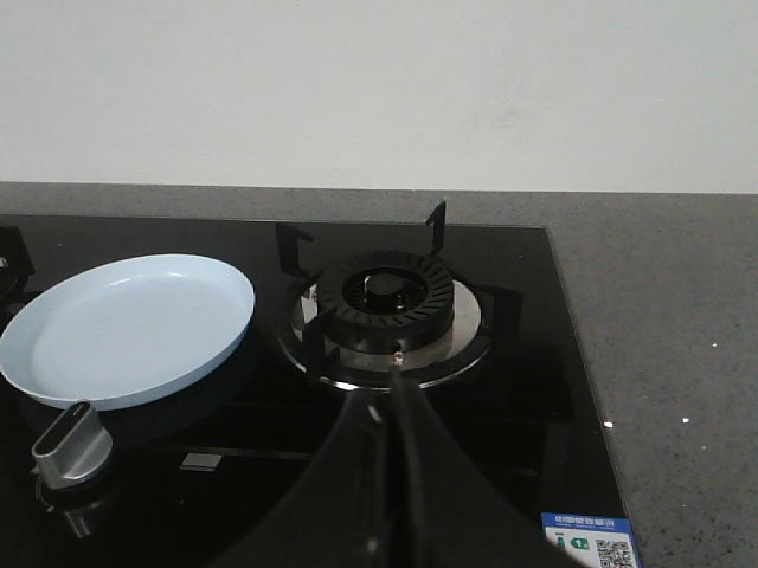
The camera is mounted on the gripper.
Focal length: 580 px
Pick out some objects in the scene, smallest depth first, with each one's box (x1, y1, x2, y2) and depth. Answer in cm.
- black gas stove: [0, 204, 625, 568]; 10.8 cm
- white oval plate: [0, 254, 255, 411]; 46.5 cm

